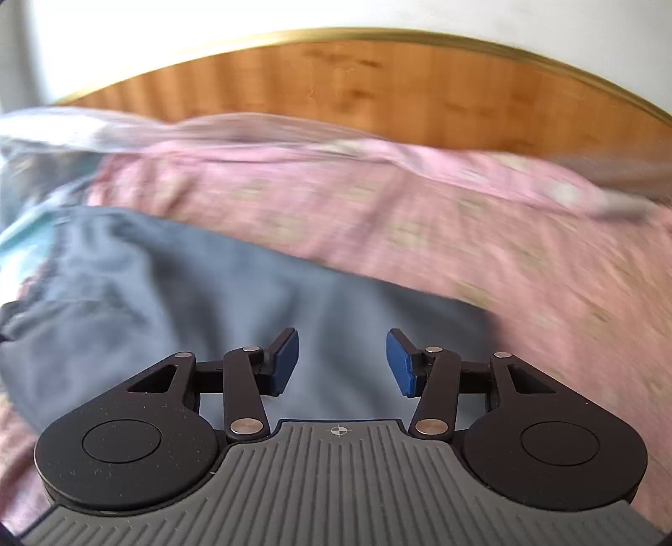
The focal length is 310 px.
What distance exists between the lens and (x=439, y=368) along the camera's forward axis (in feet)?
0.271

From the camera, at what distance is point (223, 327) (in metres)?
0.292

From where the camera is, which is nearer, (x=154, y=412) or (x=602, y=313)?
(x=154, y=412)

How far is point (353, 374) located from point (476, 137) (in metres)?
0.396

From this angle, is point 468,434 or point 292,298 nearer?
point 468,434

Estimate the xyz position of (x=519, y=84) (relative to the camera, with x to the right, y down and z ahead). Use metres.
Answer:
(0.260, -0.288, 0.339)

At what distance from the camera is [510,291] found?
1.078 feet

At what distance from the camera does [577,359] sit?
26.2 cm

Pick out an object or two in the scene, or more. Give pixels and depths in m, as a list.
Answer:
- wooden headboard (378, 93): 0.403 m
- pink sheet (462, 235): 0.393 m

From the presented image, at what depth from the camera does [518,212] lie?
0.414 meters

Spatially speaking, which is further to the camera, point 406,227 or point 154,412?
point 406,227

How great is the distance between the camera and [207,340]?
280 millimetres

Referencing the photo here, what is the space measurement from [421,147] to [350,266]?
9.65 inches

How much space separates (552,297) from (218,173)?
1.767 feet

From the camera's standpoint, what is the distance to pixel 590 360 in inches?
10.18

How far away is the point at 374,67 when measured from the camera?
37.4cm

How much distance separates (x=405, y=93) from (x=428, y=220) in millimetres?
195

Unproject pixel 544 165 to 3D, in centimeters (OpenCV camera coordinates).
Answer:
(33.5, -19.1, 41.6)
